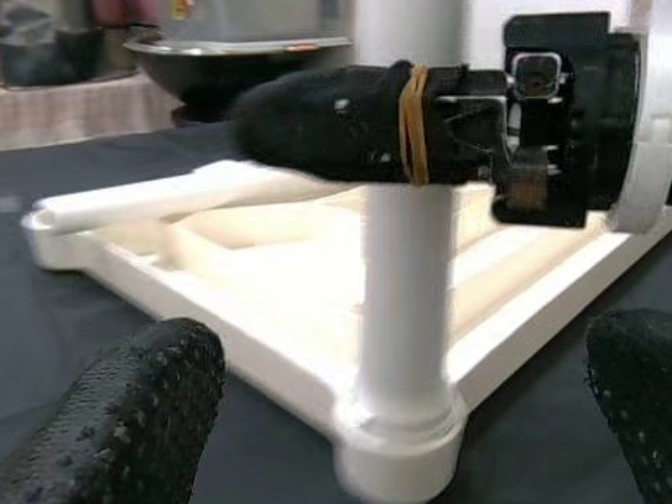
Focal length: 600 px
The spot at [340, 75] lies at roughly 16 centimetres from the camera.
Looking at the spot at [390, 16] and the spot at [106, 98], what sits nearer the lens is the spot at [390, 16].
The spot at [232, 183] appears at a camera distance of 46 centimetres.
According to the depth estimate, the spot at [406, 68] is 15 centimetres from the camera.
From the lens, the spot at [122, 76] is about 121 centimetres away.
